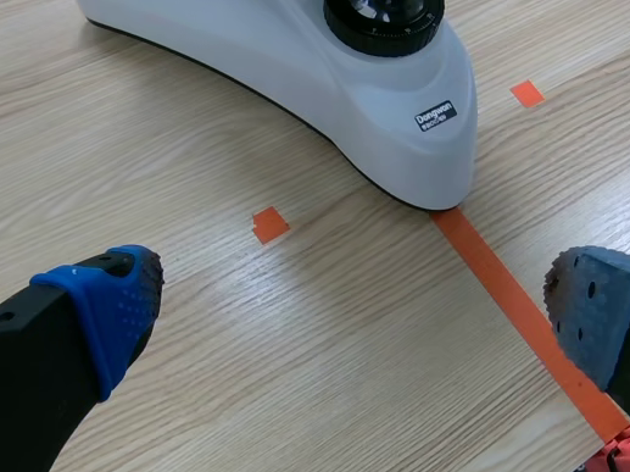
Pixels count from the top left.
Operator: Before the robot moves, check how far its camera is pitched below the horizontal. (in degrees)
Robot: 64°
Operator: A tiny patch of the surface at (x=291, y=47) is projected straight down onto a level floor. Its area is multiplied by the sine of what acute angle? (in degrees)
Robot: 41°
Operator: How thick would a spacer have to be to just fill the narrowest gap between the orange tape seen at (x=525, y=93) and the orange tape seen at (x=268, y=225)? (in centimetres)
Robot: 19.4 cm
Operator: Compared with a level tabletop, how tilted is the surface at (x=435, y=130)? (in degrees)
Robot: 21°
